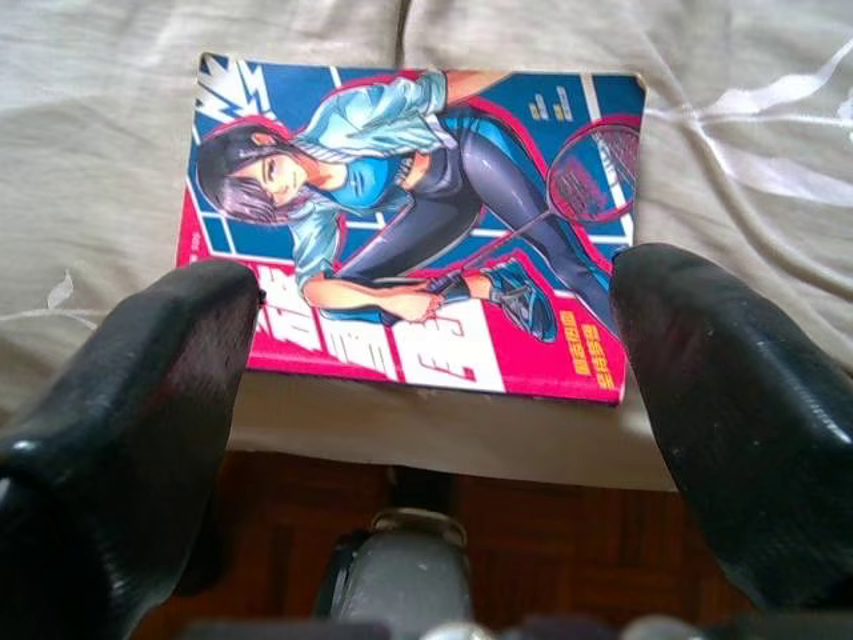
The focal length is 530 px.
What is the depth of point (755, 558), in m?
0.065
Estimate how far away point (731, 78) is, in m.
0.254
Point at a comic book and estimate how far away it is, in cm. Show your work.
Location: (428, 220)
Edge pixels: (183, 211), (631, 240)
Apparent size = sqrt((631 - 183)**2 + (240 - 211)**2) = 449 px
True size ~ 21.1 cm
Depth = focal length * true size / apparent size = 530 * 21.1 / 449 = 24.9 cm
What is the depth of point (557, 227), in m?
0.241
